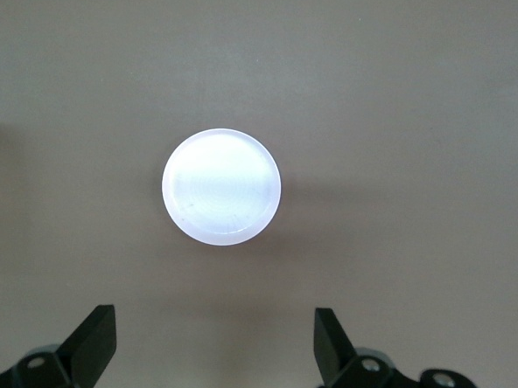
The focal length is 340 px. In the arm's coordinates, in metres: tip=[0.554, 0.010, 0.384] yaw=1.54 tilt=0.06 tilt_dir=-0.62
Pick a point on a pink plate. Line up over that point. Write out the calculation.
Pink plate: at (221, 187)
Where the gripper would land: (238, 190)
Error right in the picture ~ -0.027 m
Error up in the picture ~ 0.005 m
Picture right, in the arm's axes = (cos(yaw), sin(yaw)) = (cos(1.54), sin(1.54)) = (0.031, 1.000)
Picture up, in the arm's axes = (-sin(yaw), cos(yaw)) = (-1.000, 0.031)
Move = error right * picture right + error up * picture up = -0.027 * (0.031, 1.000) + 0.005 * (-1.000, 0.031) = (-0.006, -0.027) m
Target = tip + move = (0.554, 0.010) + (-0.006, -0.027) = (0.548, -0.017) m
Distance to move = sqrt((-0.006)**2 + (-0.027)**2) = 0.028 m
Already lined up (within 0.02 m)? 0.028 >= 0.02, so no
